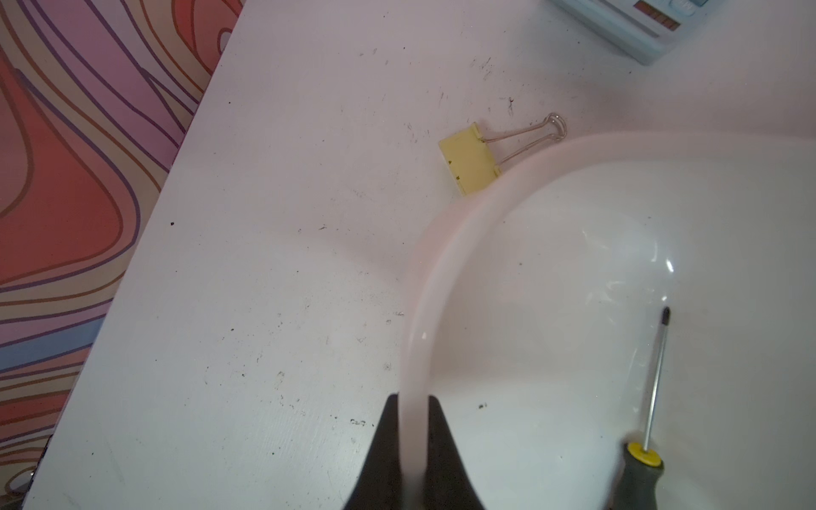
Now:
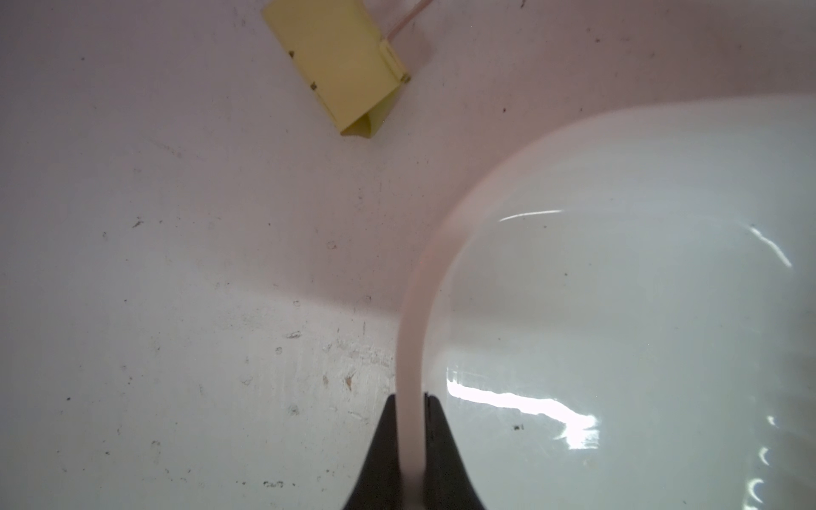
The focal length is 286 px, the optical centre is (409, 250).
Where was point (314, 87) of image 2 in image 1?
[458, 178]
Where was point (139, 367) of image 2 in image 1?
[290, 316]
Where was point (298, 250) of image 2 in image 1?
[417, 261]
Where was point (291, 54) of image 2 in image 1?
[449, 162]
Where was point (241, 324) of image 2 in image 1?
[368, 300]
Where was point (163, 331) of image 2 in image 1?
[315, 295]
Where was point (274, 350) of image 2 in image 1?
[385, 321]
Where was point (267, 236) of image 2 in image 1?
[400, 249]
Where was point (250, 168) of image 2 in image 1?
[400, 210]
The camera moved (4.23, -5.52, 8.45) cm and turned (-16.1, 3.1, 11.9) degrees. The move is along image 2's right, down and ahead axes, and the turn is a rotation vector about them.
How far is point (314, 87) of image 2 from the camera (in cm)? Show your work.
Match in image 1: (458, 178)
Lens distortion: small, but non-square pixels can throw off triangulation
Depth by eye ≈ 10.4 cm
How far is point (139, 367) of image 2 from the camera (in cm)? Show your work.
Match in image 1: (290, 316)
Lens distortion: small
Corrected for the turn = (290, 316) rotated by (16.1, -3.1, -11.9) degrees = (284, 260)
Disparity in x = 284 - 139 = 145 px
Pixels from centre = 284 - 409 = -125 px
Depth = (focal length * move right - pixels from centre * move ahead) / disparity = (286 * 4.23 - (-125) * 8.45) / 145 = (1209.78 - (-1056.25)) / 145 = 2266.03 / 145 = 15.6 cm
